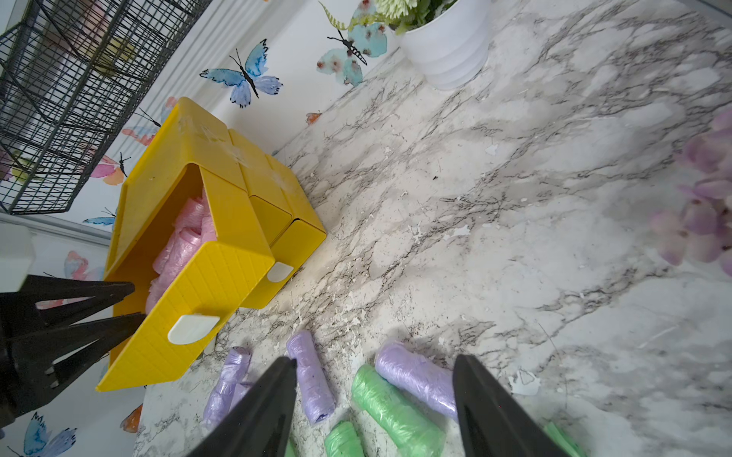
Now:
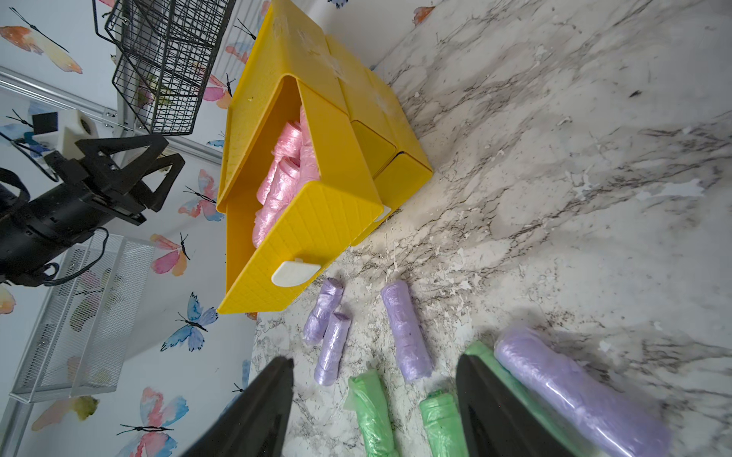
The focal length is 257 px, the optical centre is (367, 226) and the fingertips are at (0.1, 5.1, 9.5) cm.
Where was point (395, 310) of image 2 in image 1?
[299, 358]
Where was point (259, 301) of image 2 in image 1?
[150, 368]
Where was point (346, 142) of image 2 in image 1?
[243, 213]
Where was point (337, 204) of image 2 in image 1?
[233, 259]
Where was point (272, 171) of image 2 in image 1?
[171, 241]
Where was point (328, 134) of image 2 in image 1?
[227, 205]
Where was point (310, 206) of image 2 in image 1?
[209, 261]
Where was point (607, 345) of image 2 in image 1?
[442, 339]
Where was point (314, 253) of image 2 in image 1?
[213, 306]
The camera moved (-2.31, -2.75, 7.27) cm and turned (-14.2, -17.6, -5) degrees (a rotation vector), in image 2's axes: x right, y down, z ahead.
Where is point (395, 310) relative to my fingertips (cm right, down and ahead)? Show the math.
Match in image 1: (299, 358)
Lens distortion: small, but non-square pixels can throw off triangulation
Depth ≈ 32.3 cm
Right of the camera ≈ 3.6 cm
Down from the camera ≈ 9.8 cm
Offset = (right, down, depth) - fingertips = (3.6, 9.8, 32.3) - (0.1, 5.1, 9.5) = (3.5, 4.7, 22.8) cm
If I closed now, would that point be between the fingertips? no
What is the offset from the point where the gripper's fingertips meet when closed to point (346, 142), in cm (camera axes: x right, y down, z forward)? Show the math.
Match in image 1: (243, 213)
Lens distortion: small
Without the rotation = (243, 213) rotated by (14.2, 17.6, 5) degrees = (331, 144)
Parallax in x = 331 - 346 = -15 px
Pixels from centre = 331 - 367 = -36 px
Depth = (focal length * move right - pixels from centre * move ahead) / parallax = (257 * (-2.31) - (-36) * 7.27) / (-15) = (-593.67 - (-261.72)) / (-15) = -331.95 / (-15) = 22.1 cm
Right of the camera ≈ -1.8 cm
Down from the camera ≈ -6.8 cm
Offset = (right, down, depth) - fingertips = (-1.8, -6.8, 22.1) - (0.1, 5.1, 9.5) = (-1.9, -11.9, 12.6) cm
If I closed now, would that point be between the fingertips? no
